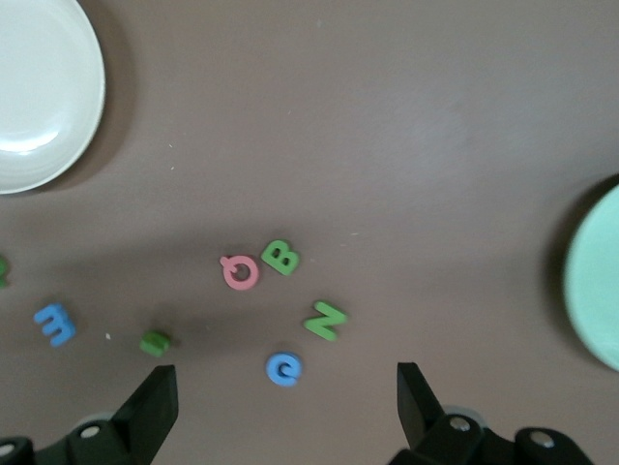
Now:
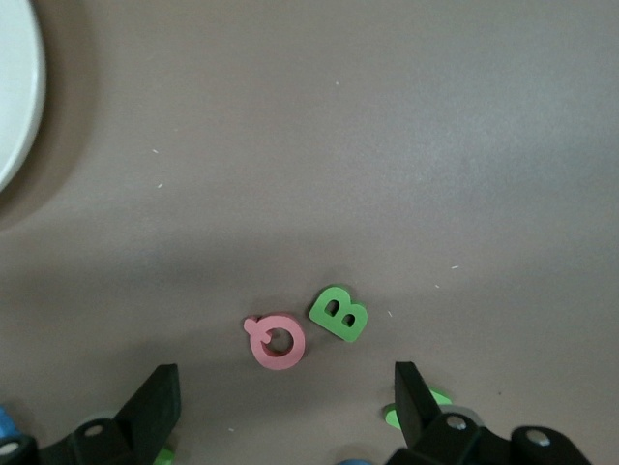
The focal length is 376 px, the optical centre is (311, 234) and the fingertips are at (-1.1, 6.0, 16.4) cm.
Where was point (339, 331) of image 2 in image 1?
[279, 268]
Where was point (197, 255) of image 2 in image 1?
[193, 215]
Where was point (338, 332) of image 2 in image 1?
[279, 269]
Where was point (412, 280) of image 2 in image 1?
[327, 240]
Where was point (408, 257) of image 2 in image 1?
[326, 225]
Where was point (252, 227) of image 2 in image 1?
[230, 199]
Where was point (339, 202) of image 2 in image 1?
[286, 188]
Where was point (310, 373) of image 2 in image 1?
[260, 294]
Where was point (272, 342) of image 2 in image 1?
[237, 272]
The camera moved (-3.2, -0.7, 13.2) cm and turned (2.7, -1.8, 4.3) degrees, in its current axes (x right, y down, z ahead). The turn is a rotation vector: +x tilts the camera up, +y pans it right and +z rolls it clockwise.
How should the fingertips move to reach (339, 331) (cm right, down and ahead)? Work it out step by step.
In image 1: (279, 268)
Lens distortion: small
With the camera's turn undone = (279, 268) rotated by (-2.7, 1.8, -4.3) degrees = (294, 288)
Shift in x = 294 - 339 = -45 px
Pixels from centre = 294 - 311 = -17 px
Depth = (focal length * move right - pixels from centre * move ahead) / shift = (376 * (-3.2) - (-17) * 13.2) / (-45) = (-1203.2 - (-224.4)) / (-45) = -978.8 / (-45) = 21.8 cm
Right of the camera = (x - centre x) * depth / focal length = (339 - 311) * 21.8 / 376 = 1.6 cm
Down from the camera = (y - centre y) * depth / focal length = (331 - 234) * 21.8 / 376 = 5.6 cm
Offset = (right, down, depth) - fingertips = (1.6, 5.6, 21.8) - (-1.1, 6.0, 16.4) = (2.7, -0.4, 5.4) cm
If I closed now, would that point be between the fingertips? no
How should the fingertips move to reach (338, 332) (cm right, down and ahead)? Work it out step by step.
In image 1: (279, 269)
Lens distortion: small
With the camera's turn undone = (279, 269) rotated by (-2.7, 1.8, -4.3) degrees = (294, 289)
Shift in x = 294 - 338 = -44 px
Pixels from centre = 294 - 311 = -17 px
Depth = (focal length * move right - pixels from centre * move ahead) / shift = (376 * (-3.2) - (-17) * 13.2) / (-44) = (-1203.2 - (-224.4)) / (-44) = -978.8 / (-44) = 22.2 cm
Right of the camera = (x - centre x) * depth / focal length = (338 - 311) * 22.2 / 376 = 1.6 cm
Down from the camera = (y - centre y) * depth / focal length = (332 - 234) * 22.2 / 376 = 5.8 cm
Offset = (right, down, depth) - fingertips = (1.6, 5.8, 22.2) - (-1.1, 6.0, 16.4) = (2.7, -0.2, 5.8) cm
If I closed now, would that point be between the fingertips? no
